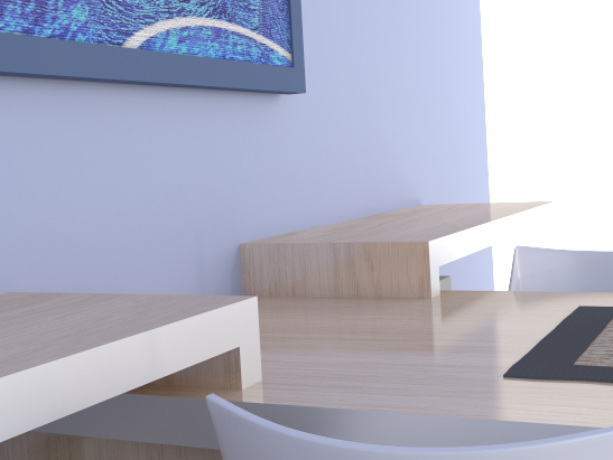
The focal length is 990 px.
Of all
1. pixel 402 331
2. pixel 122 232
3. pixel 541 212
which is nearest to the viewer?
pixel 402 331

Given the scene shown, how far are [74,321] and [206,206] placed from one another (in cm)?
92

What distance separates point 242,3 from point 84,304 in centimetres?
100

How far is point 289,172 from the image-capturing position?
8.39 feet

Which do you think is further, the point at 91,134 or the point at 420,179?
the point at 420,179

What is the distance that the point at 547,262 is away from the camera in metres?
2.39

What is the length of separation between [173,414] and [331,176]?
1.50 m

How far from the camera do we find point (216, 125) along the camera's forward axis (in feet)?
7.32

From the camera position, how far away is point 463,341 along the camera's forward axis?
1643mm

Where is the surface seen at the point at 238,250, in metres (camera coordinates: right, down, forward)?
(-0.16, 0.05, 2.31)

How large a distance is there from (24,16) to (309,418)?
0.79 meters

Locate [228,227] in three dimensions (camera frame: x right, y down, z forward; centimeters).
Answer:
(-18, -1, 227)

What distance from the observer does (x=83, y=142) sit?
1802 mm

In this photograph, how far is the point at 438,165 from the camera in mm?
3659

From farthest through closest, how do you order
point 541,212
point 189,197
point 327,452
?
point 541,212 → point 189,197 → point 327,452

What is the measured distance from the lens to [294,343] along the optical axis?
171 cm

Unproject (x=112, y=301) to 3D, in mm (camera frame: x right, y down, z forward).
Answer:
(-283, 104, 1452)

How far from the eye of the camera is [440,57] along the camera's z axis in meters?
3.71

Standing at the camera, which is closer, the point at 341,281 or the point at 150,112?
the point at 150,112

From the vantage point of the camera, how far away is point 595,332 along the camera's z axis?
5.39 feet

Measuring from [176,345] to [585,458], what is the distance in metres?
0.55

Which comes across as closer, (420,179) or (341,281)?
(341,281)

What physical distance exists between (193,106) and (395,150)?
48.5 inches
